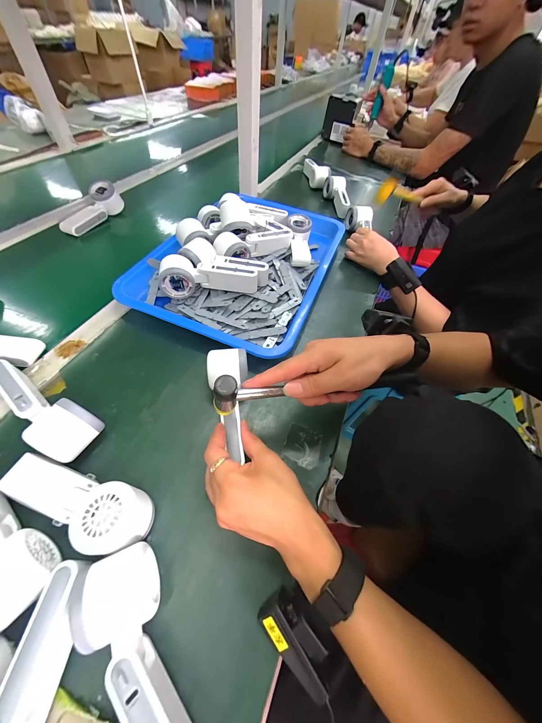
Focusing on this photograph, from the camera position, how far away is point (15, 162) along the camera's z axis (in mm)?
804

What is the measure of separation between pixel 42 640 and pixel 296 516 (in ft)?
0.721

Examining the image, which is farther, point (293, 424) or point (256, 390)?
point (293, 424)

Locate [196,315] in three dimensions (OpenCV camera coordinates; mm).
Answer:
(-125, -77, 422)

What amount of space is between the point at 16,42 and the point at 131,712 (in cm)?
141.3

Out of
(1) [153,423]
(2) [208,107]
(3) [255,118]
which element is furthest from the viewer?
(2) [208,107]

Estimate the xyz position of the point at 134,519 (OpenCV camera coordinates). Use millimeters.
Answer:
(-132, 153, 244)

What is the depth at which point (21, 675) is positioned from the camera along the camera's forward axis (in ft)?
0.599

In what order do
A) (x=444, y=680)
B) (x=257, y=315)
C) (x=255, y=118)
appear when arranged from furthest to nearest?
(x=255, y=118), (x=257, y=315), (x=444, y=680)

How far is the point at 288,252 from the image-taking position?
0.544 meters

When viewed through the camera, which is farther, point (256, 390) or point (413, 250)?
point (413, 250)

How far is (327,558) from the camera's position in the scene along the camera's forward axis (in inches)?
8.84

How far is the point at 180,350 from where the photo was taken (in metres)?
0.412

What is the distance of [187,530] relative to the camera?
27.4 centimetres

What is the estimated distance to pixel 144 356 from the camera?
0.400 metres

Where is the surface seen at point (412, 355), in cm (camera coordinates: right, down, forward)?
(17.1, -0.7, 30.3)

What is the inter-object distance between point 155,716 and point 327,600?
14.3 centimetres

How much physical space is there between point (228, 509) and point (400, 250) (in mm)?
1380

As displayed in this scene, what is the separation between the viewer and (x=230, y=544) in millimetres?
274

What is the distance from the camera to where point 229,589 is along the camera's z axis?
250mm

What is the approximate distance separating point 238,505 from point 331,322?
1.180 ft

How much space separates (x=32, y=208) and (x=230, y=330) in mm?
999
